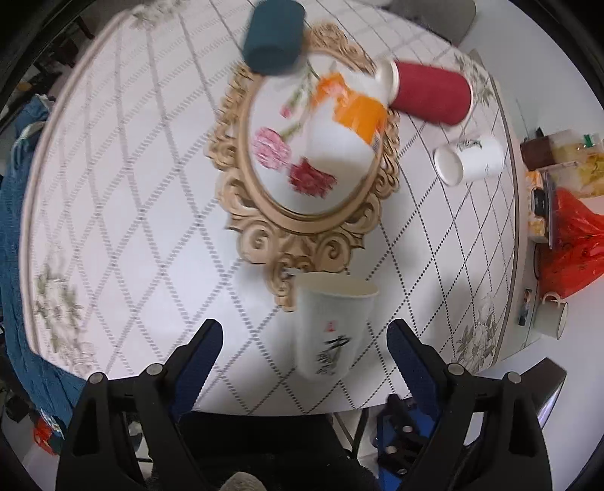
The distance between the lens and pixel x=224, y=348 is 211 millimeters.
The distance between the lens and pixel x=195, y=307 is 204 millimeters.
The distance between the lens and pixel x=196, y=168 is 197 millimeters.
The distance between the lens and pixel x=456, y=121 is 227 millimeters.
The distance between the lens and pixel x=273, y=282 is 218 millimeters.
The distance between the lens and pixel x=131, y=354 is 190 millimeters.
